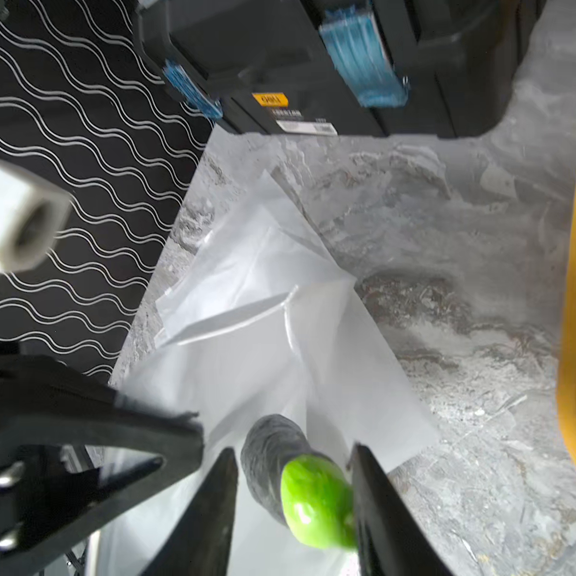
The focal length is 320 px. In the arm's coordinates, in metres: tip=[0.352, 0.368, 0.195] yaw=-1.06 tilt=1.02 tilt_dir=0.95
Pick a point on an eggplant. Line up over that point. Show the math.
Eggplant: pixel (317, 498)
Spot straight below the gripper: (444, 449)
Gap right in the picture: about 0.010 m (measured in the arm's xy plane; from this camera angle, the point appears left of the landing spot)
Gap up in the picture: about -0.006 m
Picture right, in the arm's axes = (cos(yaw), sin(yaw)) = (cos(-1.06), sin(-1.06)) = (0.489, -0.872)
Picture up, in the arm's axes = (-sin(yaw), cos(yaw)) = (0.872, 0.489)
Move = gap right * picture right + gap up * picture up = 0.010 * (0.489, -0.872) + (-0.006) * (0.872, 0.489) = (0.000, -0.012) m
New position = tip + move = (0.352, 0.368) + (0.000, -0.012) = (0.352, 0.356) m
Length of the move = sqrt(0.000^2 + (-0.012)^2) = 0.012 m
Lined up before moving (within 0.02 m)? 0.012 < 0.02, so yes
